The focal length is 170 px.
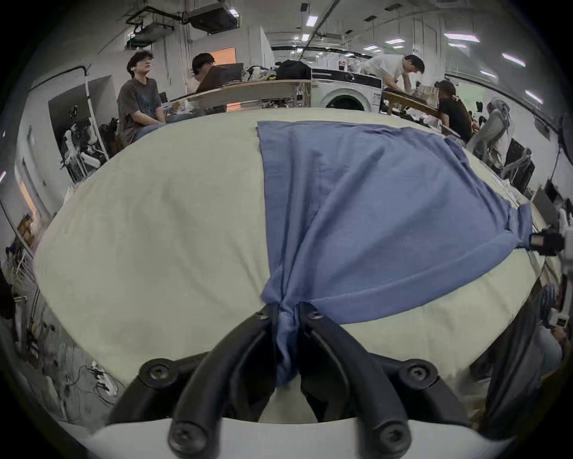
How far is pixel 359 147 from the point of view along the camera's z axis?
260 millimetres

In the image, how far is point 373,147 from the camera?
264 mm

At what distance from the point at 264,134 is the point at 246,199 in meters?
0.201

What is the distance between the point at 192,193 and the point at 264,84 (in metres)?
1.049

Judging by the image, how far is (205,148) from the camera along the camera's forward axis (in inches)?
11.77

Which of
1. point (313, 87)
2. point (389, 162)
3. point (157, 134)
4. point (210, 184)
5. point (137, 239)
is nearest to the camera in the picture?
point (137, 239)

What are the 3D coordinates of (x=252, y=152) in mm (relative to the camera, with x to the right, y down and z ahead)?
(-57, -130, 262)

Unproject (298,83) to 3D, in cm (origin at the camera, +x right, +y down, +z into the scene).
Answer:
(7.5, -91.9, 80.7)

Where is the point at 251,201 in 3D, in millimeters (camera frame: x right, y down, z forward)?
(-38, -31, 180)

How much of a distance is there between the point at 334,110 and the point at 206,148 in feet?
2.532

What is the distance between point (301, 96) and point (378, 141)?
1.097m

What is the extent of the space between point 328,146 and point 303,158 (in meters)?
0.066

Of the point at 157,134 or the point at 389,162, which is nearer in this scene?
the point at 389,162

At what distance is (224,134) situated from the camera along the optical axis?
364 mm

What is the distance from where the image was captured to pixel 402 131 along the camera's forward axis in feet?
1.121

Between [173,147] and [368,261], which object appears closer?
[368,261]

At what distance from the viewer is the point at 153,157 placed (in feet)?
1.019

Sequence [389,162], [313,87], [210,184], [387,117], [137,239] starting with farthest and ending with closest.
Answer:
[313,87] > [387,117] > [389,162] > [210,184] > [137,239]

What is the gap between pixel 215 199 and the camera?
182 millimetres

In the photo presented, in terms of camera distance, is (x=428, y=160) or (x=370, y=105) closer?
(x=428, y=160)

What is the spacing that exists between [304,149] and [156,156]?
354mm

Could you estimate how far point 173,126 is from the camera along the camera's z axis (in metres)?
0.665

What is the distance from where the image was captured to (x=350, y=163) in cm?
22.8
